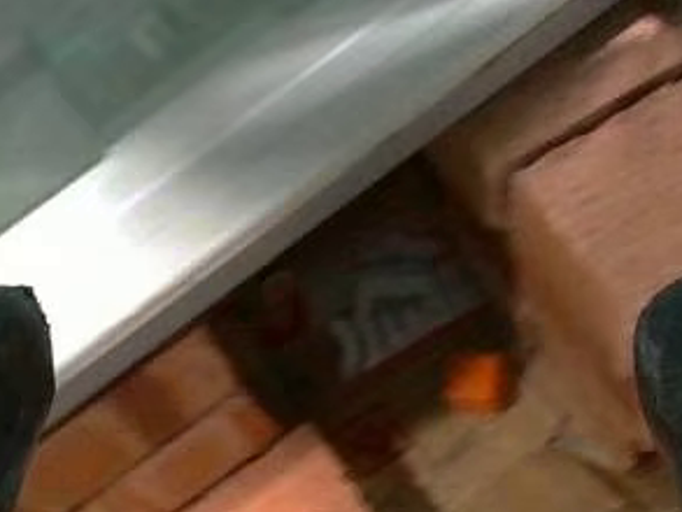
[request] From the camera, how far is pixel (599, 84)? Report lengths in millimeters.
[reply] 461
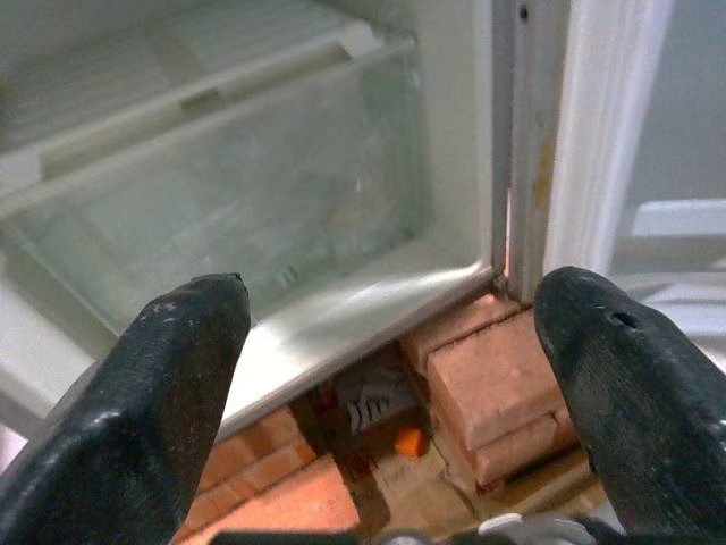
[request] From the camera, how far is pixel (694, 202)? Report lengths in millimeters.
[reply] 306
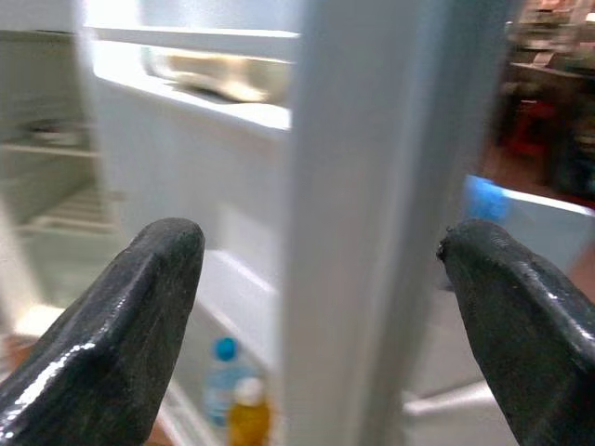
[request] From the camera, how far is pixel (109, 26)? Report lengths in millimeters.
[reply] 411
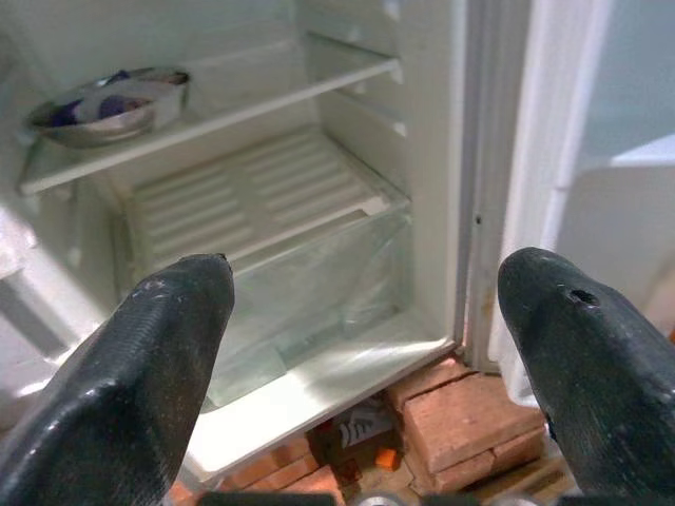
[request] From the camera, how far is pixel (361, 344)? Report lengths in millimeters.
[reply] 692
